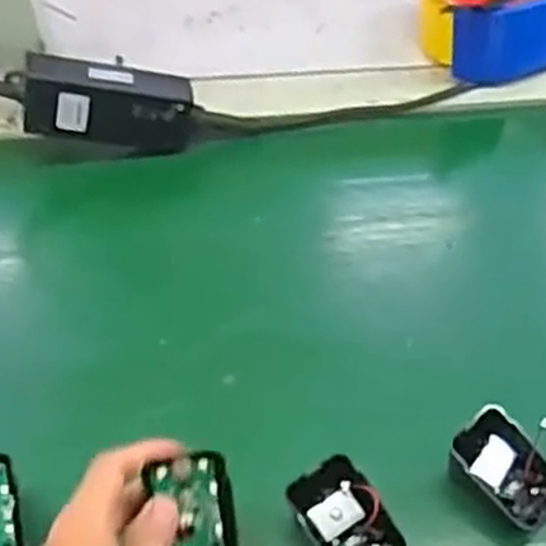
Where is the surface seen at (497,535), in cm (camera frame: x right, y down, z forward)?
(13.4, 15.8, 50.3)

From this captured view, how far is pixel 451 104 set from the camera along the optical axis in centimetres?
76.5

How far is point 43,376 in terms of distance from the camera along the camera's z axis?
2.257 feet

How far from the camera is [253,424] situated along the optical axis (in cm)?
56.2

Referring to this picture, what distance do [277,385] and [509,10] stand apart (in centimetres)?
37.5

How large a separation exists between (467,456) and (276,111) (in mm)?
352

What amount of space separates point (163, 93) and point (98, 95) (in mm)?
45

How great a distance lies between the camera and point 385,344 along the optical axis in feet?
1.94

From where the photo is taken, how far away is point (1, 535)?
48.7 centimetres

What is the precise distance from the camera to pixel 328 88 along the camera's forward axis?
0.74m

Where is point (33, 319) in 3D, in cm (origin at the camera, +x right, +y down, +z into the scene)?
(-17.8, 3.8, 70.4)

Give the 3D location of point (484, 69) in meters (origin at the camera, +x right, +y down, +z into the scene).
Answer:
(0.181, -0.171, 0.755)

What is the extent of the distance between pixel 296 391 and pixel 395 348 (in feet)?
0.25

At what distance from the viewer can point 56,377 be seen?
0.69m

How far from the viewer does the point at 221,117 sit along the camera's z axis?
0.72 meters

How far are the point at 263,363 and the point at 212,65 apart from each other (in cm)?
32.0

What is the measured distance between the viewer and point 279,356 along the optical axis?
0.58 metres
